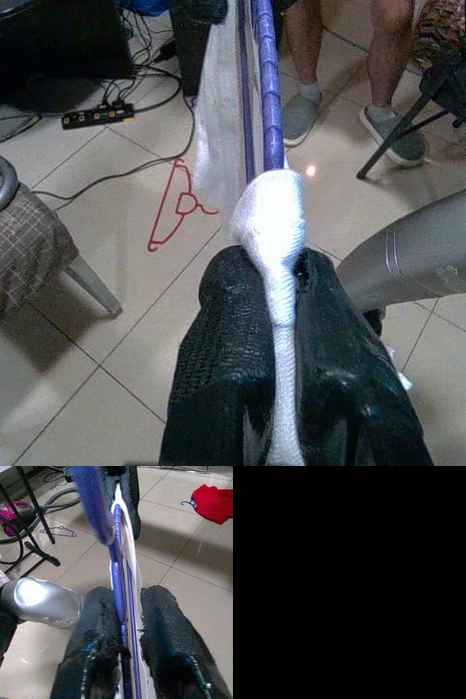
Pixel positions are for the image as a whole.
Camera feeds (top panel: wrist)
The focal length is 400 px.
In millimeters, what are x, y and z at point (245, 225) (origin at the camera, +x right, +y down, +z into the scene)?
(2, -1, 76)

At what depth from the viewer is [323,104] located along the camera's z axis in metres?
1.32

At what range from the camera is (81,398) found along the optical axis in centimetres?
86.1

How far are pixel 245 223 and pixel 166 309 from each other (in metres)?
0.92

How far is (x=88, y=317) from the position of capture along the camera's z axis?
0.95m

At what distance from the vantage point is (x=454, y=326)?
0.92m

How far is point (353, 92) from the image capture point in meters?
1.35

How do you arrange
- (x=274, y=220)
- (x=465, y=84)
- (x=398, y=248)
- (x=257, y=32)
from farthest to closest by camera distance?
(x=465, y=84) > (x=398, y=248) > (x=257, y=32) > (x=274, y=220)

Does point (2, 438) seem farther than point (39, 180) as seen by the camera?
No

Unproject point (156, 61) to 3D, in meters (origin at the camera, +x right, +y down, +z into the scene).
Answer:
(-0.284, -0.636, 1.457)

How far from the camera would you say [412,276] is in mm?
405

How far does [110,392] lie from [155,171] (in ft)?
2.08

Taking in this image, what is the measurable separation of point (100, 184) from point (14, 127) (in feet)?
1.26

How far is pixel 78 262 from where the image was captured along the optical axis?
0.74m

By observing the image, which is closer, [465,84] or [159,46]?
[465,84]

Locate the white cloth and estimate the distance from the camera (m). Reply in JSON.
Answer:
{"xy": [277, 242], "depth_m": 0.071}

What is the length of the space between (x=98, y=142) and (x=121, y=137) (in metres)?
0.07

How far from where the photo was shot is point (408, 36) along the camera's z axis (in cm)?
97.7
